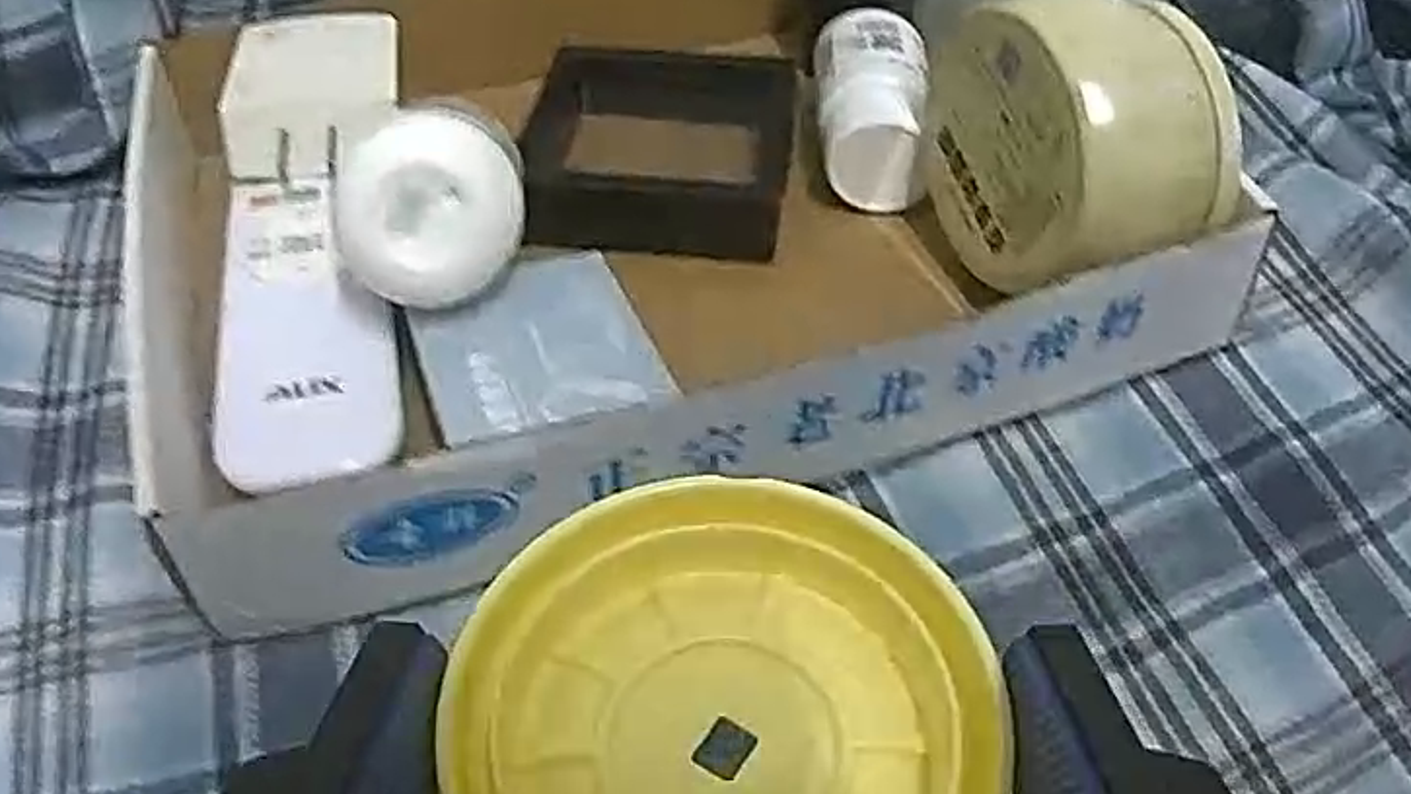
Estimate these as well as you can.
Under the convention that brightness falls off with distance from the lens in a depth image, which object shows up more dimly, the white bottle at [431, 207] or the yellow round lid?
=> the white bottle
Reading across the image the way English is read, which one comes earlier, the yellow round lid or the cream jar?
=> the yellow round lid
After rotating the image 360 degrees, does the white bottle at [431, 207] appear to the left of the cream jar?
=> yes
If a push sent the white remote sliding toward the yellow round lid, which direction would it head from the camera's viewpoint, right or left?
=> right
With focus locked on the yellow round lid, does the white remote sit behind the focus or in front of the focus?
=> behind the focus
